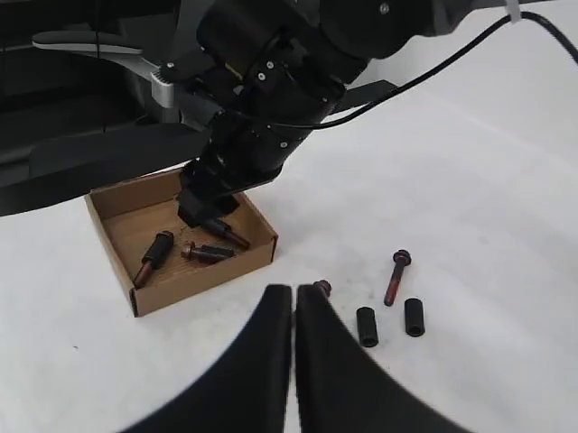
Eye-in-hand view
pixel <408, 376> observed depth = 392 mm
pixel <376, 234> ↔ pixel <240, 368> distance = 472 mm
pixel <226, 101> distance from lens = 345 mm
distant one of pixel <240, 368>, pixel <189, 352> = pixel <189, 352>
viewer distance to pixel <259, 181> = 376 mm
